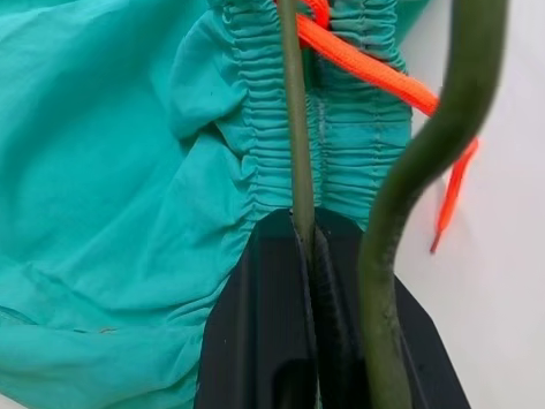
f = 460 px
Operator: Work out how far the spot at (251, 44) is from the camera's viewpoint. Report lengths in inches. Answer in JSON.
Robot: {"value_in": 4.1}
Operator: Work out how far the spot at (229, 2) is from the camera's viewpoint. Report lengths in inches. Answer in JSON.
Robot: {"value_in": 3.9}
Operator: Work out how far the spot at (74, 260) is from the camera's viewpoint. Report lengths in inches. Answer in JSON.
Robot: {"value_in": 4.8}
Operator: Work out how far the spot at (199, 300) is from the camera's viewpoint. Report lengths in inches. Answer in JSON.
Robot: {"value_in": 4.4}
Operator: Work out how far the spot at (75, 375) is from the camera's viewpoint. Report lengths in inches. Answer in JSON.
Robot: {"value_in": 4.3}
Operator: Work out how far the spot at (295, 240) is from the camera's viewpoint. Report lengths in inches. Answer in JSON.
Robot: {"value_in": 3.0}
